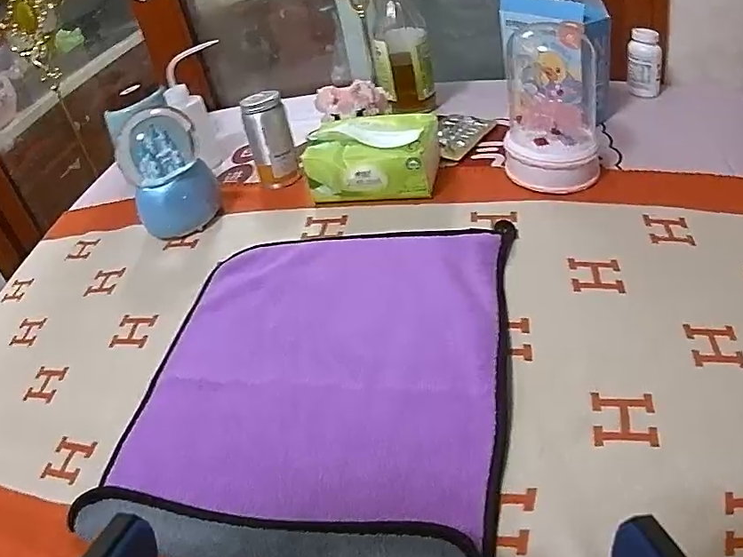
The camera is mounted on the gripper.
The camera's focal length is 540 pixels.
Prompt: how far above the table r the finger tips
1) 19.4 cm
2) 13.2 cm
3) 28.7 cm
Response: 1

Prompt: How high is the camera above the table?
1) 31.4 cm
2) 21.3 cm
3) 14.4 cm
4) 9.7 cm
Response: 1

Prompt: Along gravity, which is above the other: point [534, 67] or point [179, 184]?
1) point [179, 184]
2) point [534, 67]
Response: 2

